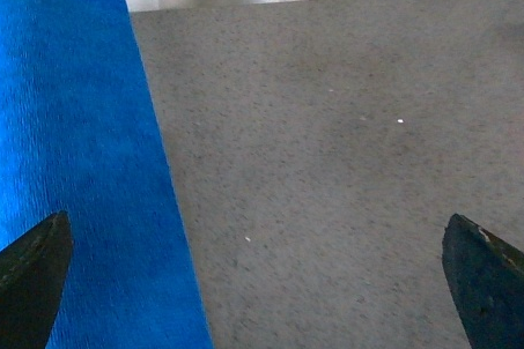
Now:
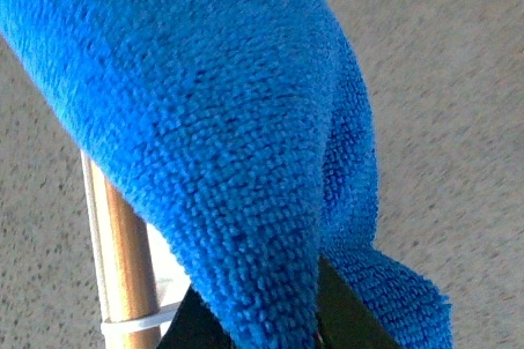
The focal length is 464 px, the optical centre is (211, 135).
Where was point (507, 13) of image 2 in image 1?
[334, 101]
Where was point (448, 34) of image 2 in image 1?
[293, 113]
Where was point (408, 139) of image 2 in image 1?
[265, 179]
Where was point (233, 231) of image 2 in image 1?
moved
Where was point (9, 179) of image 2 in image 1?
out of view
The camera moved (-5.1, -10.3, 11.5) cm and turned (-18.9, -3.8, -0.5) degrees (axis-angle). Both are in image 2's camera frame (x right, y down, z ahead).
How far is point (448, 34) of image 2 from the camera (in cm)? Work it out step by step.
Same point in image 1: (293, 113)
Lens distortion: small
With the camera's turn undone = (293, 113) rotated by (18.9, 3.8, 0.5) degrees = (334, -50)
Shift in x = 334 − 448 = -114 px
Pixels from centre = 334 − 211 = 123 px
Depth = (focal length × move right − pixels from centre × move ahead) / shift = (464 × (-5.1) − 123 × 11.5) / (-114) = (-2366.4 − 1414.5) / (-114) = -3780.9 / (-114) = 33.2 cm
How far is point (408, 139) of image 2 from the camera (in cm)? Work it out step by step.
Same point in image 1: (265, 179)
Lens distortion: small
With the camera's turn undone = (265, 179) rotated by (18.9, 3.8, 0.5) degrees = (299, 24)
Shift in y = 24 − 139 = -115 px
Pixels from centre = 24 − 135 = -111 px
Depth = (focal length × move down − pixels from centre × move ahead) / shift = (464 × (-10.3) − (-111) × 11.5) / (-115) = (-4779.2 − (-1276.5)) / (-115) = -3502.7 / (-115) = 30.5 cm
